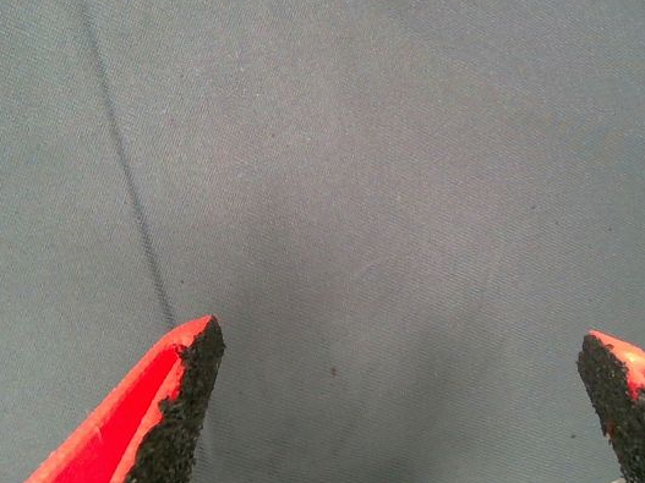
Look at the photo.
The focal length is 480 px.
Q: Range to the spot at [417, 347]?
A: around 17.6 centimeters
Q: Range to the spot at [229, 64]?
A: around 16.1 centimeters
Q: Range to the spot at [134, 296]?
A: around 15.8 centimeters
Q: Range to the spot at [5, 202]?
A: around 15.1 centimeters
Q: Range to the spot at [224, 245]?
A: around 16.2 centimeters
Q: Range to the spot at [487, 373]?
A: around 18.2 centimeters
